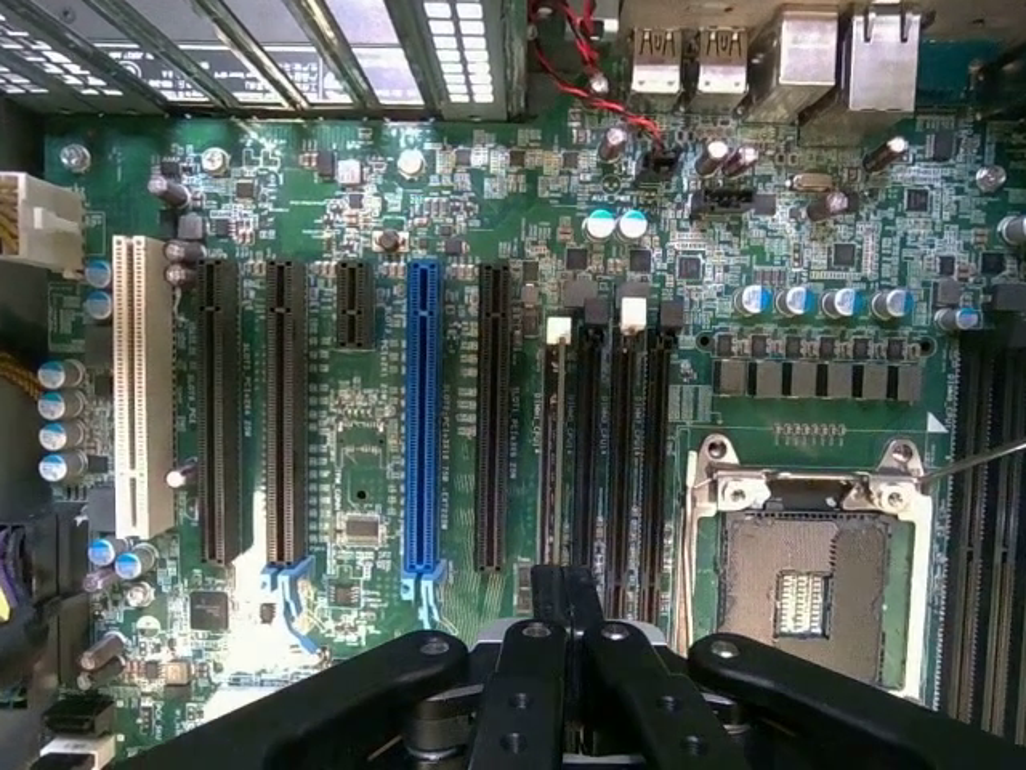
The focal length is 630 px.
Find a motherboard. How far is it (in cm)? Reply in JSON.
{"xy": [404, 364], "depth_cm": 19.0}
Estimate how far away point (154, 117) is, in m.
0.186
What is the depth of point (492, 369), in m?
0.186
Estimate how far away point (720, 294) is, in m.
0.188
